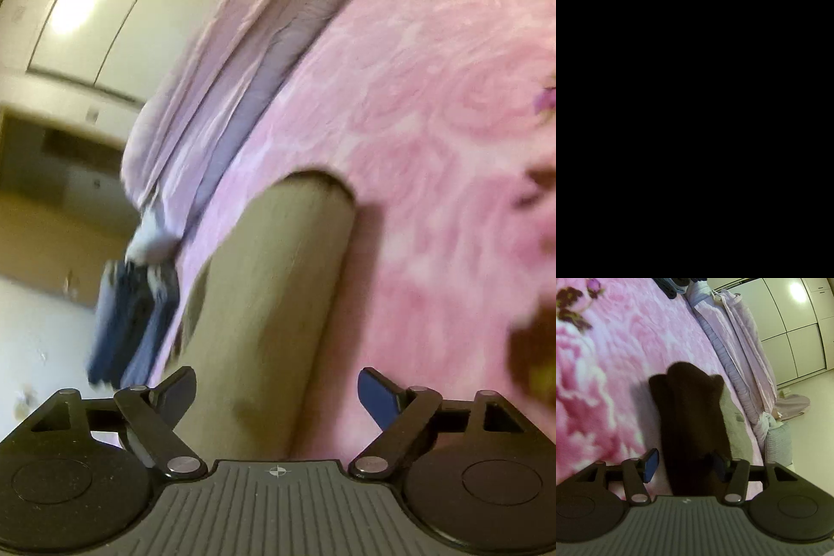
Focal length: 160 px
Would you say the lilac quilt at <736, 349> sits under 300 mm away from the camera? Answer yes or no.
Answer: no
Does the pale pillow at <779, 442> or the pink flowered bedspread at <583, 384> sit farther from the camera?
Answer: That would be the pale pillow.
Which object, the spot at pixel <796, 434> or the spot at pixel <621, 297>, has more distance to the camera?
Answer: The spot at pixel <796, 434> is further away.
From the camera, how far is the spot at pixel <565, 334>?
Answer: 86 mm or so.
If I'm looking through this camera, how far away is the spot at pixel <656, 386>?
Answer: 181 mm, roughly.
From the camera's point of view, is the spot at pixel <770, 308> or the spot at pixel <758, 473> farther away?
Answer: The spot at pixel <770, 308> is further.
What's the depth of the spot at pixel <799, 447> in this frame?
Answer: It's 1409 mm away.
